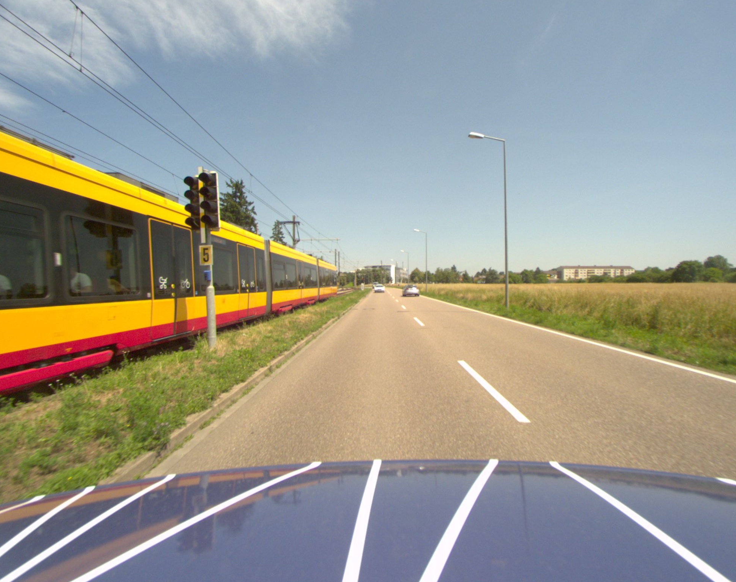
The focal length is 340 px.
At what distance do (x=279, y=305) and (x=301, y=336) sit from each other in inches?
215

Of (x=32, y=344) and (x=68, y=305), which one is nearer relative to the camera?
(x=32, y=344)

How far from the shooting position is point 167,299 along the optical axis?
7.13 meters

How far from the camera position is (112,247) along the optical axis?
691cm

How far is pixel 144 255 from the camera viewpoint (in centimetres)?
663

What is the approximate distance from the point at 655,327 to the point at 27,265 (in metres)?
12.3

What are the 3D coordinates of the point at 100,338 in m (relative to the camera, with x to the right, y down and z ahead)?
(-4.18, 0.74, 5.53)

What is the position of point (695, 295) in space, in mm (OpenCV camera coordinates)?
(11273, 159, 11455)

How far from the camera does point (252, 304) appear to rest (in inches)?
467

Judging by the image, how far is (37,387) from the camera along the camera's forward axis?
453 cm

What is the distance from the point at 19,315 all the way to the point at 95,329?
116 centimetres

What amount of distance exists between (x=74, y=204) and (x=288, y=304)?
11.6 m

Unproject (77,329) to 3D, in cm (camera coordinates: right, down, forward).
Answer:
(-420, 56, 513)

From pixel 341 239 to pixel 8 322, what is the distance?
141ft

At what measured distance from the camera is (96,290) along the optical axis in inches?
221

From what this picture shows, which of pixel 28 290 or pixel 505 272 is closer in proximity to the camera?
pixel 28 290

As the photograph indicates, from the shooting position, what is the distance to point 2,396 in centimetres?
412

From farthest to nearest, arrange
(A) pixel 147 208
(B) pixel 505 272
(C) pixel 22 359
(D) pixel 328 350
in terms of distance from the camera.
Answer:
1. (B) pixel 505 272
2. (D) pixel 328 350
3. (A) pixel 147 208
4. (C) pixel 22 359

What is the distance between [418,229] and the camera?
46.0 metres

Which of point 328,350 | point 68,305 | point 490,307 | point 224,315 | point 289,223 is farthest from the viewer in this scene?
point 289,223

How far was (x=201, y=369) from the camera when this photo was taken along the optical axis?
6.04 m

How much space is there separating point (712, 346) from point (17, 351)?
11608mm
